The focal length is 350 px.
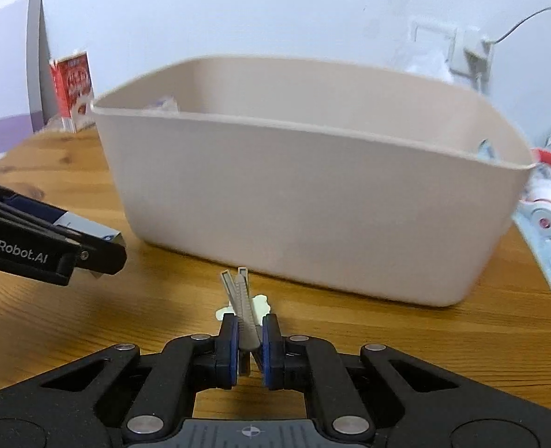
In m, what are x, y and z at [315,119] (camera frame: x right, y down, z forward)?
(0.043, -0.110, 0.353)

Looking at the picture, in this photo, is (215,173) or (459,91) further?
(459,91)

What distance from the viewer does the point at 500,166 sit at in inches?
5.51

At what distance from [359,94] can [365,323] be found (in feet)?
0.744

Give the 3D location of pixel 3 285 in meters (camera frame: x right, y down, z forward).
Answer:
(-0.229, 0.049, 0.223)

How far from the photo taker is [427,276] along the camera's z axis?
0.639 ft

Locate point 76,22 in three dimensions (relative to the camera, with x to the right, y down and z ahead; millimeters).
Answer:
(-430, -459, 583)

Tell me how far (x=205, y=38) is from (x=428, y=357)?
64.6 cm

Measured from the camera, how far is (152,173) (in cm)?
20.7

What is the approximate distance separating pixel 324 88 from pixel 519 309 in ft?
0.893

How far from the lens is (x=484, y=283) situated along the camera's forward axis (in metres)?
0.242

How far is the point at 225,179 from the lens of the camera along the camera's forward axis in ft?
0.624

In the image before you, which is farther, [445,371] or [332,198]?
[332,198]

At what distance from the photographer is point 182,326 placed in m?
0.206

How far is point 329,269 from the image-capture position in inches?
8.38

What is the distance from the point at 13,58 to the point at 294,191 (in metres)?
0.799

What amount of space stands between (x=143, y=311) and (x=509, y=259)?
12.20 inches

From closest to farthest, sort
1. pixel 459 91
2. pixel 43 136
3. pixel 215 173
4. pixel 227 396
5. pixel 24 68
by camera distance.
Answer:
pixel 227 396, pixel 215 173, pixel 459 91, pixel 43 136, pixel 24 68

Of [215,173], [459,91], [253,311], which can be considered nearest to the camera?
[253,311]

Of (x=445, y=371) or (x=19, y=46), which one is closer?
(x=445, y=371)

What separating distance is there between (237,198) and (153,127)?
6.3 centimetres

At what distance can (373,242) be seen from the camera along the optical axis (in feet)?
0.620

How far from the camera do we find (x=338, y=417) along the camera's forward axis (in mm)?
58
